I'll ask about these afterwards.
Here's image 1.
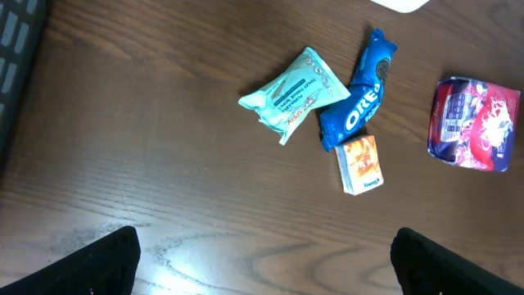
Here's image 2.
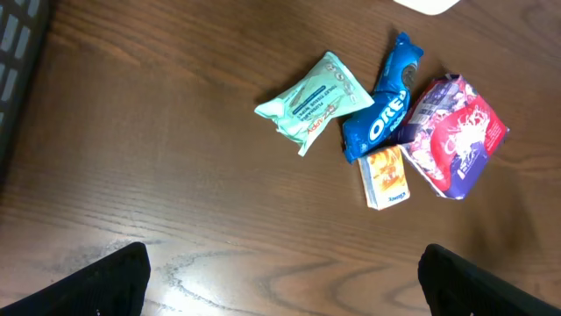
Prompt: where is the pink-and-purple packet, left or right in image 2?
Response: right

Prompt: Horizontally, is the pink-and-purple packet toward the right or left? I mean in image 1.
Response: right

